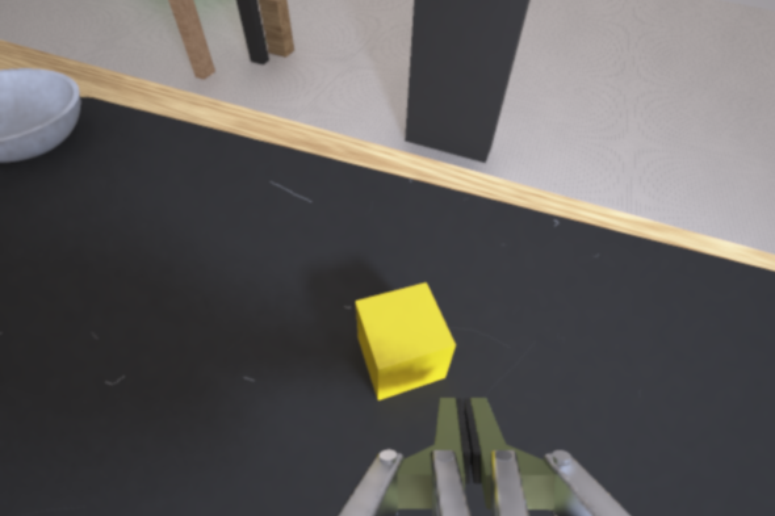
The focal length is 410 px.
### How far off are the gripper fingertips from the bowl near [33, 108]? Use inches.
roughly 13.2 inches

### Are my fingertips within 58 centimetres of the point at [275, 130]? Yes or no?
yes

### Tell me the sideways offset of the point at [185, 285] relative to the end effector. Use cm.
Just about 13.4 centimetres to the left.

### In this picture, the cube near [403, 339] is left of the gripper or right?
Left.

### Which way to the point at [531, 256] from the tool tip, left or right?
It's right for the point at [531, 256].

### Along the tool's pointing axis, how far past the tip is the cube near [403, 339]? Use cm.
Close to 1.4 centimetres.

